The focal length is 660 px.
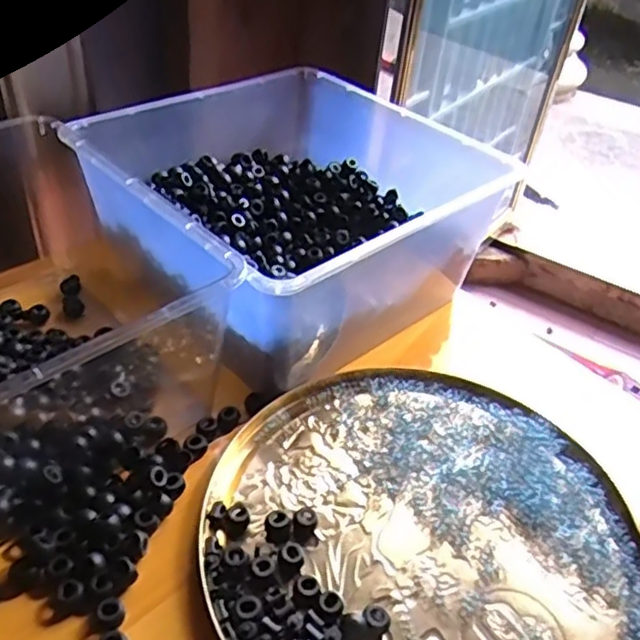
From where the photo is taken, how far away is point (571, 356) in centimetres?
142.0

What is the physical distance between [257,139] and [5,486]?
1.505 ft

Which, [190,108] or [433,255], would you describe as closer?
[433,255]

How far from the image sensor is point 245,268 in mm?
428

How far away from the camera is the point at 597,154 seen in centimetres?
231.9

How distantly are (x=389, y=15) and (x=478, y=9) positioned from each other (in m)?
0.252

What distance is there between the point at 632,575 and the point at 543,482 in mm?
80

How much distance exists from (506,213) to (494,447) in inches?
45.04

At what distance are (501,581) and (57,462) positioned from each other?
1.010 feet

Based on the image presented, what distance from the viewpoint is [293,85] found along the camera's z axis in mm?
737

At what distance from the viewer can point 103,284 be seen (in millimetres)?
620

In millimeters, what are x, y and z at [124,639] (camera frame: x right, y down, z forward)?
(-111, 182, 375)

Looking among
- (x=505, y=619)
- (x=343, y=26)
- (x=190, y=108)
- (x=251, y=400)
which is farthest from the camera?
(x=343, y=26)

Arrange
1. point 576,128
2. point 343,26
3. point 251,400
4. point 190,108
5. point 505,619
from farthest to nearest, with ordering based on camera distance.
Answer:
point 576,128 > point 343,26 > point 190,108 > point 251,400 > point 505,619

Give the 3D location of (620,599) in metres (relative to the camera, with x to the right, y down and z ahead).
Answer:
(0.194, 0.180, 0.424)

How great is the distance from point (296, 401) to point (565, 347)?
3.481 feet

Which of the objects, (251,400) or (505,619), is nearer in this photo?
(505,619)

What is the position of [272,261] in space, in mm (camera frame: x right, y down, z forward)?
(-46, -57, 637)

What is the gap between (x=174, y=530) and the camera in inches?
17.23

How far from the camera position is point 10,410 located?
17.81 inches

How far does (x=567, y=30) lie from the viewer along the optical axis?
1.295 metres

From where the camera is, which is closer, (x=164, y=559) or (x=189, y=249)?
(x=164, y=559)

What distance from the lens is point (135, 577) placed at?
1.327 ft
